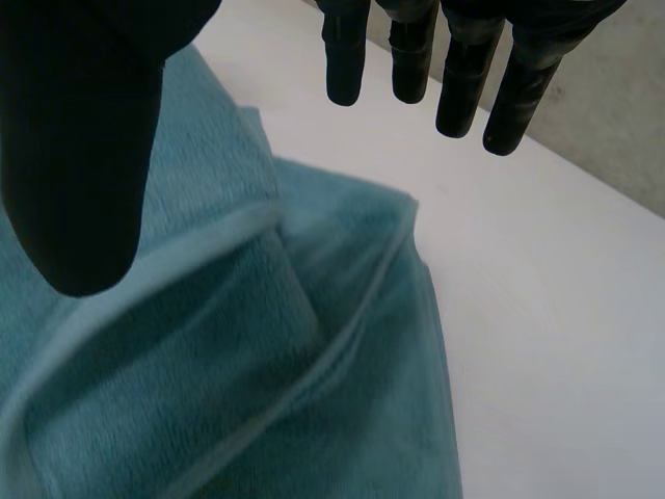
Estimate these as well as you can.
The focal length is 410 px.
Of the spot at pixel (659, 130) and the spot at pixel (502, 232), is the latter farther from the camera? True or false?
False.
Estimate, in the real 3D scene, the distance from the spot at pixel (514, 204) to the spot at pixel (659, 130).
Around 12.1 inches.
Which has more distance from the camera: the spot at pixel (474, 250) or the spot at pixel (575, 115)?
The spot at pixel (575, 115).
